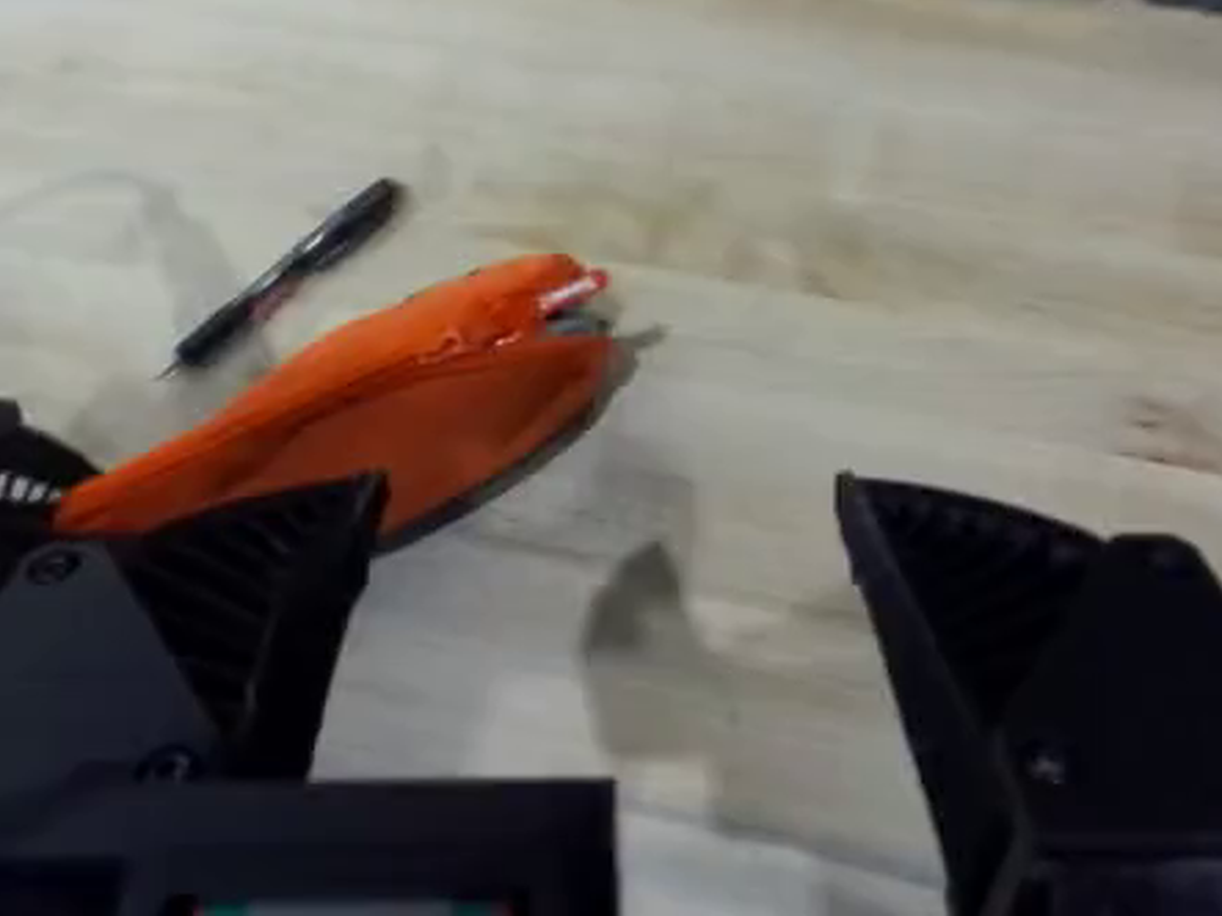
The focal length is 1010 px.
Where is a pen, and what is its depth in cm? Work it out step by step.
Position in the image: (348, 227)
Edge pixels: (163, 372), (398, 189)
Apparent size = sqrt((398 - 163)^2 + (372 - 189)^2) = 298 px
Actual size: about 13.7 cm
Distance from the camera = focal length * actual size / apparent size = 1010 * 13.7 / 298 = 46.4 cm
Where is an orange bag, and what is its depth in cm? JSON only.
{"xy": [439, 387], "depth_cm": 36.5}
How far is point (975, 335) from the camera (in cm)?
42.7
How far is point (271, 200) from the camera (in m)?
0.484
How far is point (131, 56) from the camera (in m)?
0.512
